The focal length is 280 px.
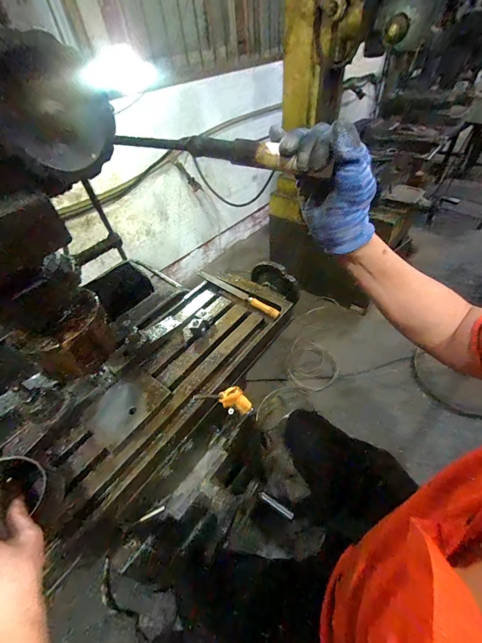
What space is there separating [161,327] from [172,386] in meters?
0.129

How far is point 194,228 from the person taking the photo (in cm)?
204.9

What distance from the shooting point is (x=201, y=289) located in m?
0.750

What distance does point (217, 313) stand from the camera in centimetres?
65.7

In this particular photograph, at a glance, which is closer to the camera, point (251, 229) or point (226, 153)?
point (226, 153)

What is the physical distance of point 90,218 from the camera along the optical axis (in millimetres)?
1450

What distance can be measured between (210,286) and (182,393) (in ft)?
1.064

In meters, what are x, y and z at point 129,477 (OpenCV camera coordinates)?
(-0.170, 0.238, 0.430)

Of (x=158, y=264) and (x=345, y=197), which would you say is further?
(x=158, y=264)

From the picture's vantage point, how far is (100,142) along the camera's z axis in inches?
10.49

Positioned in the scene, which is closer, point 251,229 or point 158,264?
point 158,264

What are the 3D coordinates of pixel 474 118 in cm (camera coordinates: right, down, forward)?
(19.2, -16.8, 23.2)

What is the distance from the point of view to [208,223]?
6.979 feet

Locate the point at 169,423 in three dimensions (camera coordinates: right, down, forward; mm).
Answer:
(-125, 180, 494)

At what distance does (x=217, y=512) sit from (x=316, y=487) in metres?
0.219

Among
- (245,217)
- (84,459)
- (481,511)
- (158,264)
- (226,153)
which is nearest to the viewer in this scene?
(481,511)

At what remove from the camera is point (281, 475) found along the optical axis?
625mm

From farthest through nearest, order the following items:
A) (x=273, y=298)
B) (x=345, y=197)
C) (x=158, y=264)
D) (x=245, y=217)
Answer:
(x=245, y=217) > (x=158, y=264) > (x=273, y=298) > (x=345, y=197)

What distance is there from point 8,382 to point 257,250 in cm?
199.9

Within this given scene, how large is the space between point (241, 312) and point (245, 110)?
1792mm

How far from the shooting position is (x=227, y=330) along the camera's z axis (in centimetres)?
61.4

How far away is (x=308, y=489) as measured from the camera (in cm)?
60.4

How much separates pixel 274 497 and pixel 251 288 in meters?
0.470
